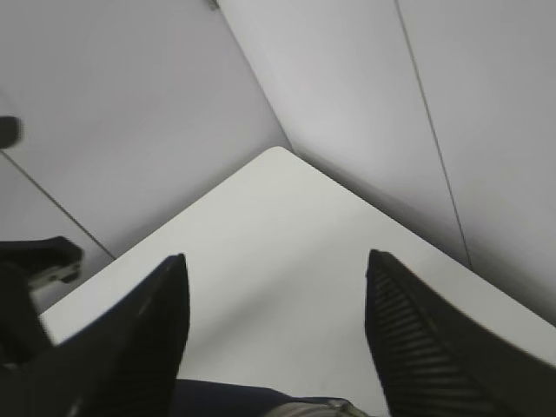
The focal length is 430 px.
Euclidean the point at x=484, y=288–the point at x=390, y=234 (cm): 12.4
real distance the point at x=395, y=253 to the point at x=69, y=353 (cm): 43.8
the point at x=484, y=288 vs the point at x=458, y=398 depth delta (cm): 33.4
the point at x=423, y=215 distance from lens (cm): 51.2
